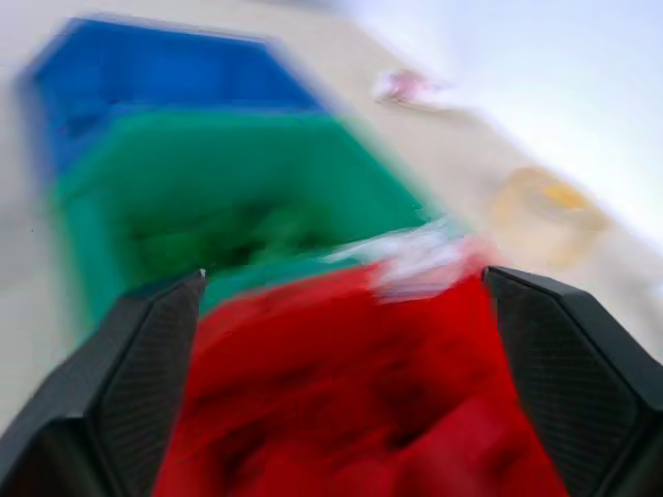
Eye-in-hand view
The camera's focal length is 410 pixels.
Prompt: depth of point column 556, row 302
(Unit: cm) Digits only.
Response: 7.2

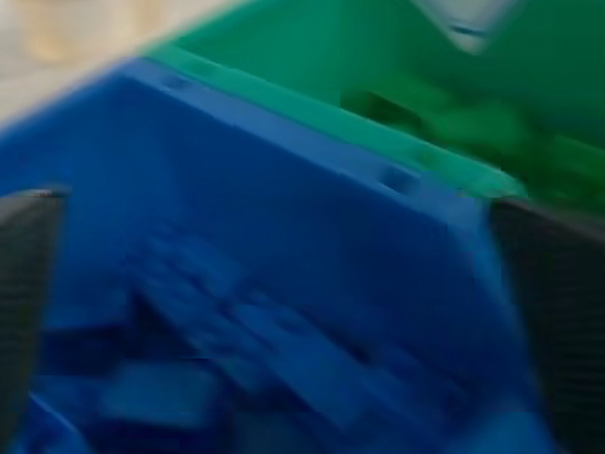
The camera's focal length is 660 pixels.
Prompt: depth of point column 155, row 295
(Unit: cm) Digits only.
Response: 24.4

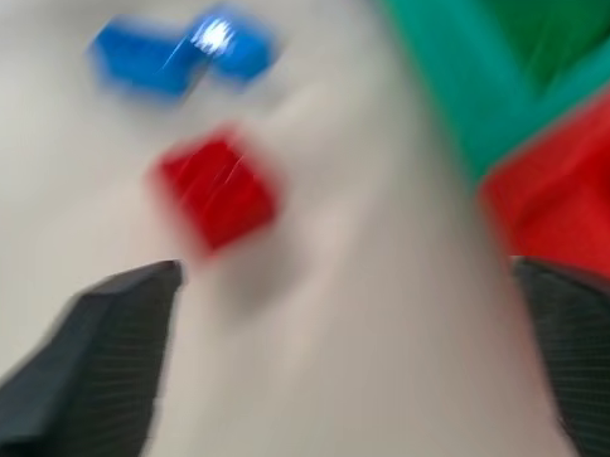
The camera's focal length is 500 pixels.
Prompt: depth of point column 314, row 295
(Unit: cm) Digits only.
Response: 16.6

